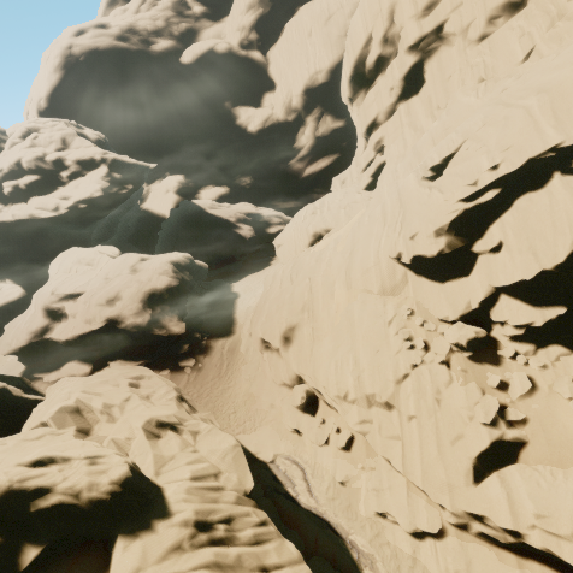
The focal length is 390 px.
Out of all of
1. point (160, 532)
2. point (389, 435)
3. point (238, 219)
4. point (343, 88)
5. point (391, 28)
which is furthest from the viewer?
point (238, 219)

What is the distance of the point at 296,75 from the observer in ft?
255

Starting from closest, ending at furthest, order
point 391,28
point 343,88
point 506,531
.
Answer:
1. point 506,531
2. point 391,28
3. point 343,88

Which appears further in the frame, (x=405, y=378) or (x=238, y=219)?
(x=238, y=219)

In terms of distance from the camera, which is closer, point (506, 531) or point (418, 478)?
point (506, 531)

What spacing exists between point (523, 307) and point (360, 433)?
8168mm

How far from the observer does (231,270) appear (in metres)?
48.5

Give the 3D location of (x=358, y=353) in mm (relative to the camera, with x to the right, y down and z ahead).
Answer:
(3296, 3193, 18222)

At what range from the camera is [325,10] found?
75340mm

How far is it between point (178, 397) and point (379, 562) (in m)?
10.9

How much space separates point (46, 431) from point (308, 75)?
77870 millimetres

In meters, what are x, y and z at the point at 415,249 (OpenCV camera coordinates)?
(5.77, -1.60, 17.96)

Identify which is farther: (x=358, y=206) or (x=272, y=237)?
(x=272, y=237)

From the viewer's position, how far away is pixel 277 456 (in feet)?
61.6

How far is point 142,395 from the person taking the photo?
17434mm

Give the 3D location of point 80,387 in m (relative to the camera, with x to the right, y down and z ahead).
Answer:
(-9.18, 4.48, 16.25)

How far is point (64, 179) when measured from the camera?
48724mm

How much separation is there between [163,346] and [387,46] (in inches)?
1207

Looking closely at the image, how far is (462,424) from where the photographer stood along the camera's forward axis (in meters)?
14.5

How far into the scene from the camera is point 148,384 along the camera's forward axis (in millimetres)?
18898

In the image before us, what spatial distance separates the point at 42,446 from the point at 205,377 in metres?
14.9

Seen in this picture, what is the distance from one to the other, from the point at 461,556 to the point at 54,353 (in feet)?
98.6

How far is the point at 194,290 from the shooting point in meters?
37.2
